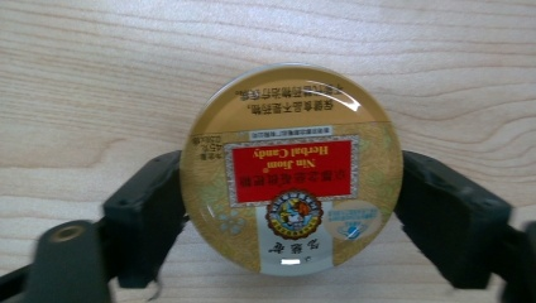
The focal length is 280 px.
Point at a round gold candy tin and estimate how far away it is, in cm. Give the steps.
Pixel: (291, 158)
Endpoints: (231, 260), (351, 81)
Size in pixels = √((351 − 231)² + (260 − 81)²) = 216 px
Physical size ≈ 6.0 cm
Depth = focal length × physical size / size in pixels = 280 × 6.0 / 216 = 7.8 cm
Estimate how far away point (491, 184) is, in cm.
11.3
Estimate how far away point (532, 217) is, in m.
0.12
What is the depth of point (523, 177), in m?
0.11
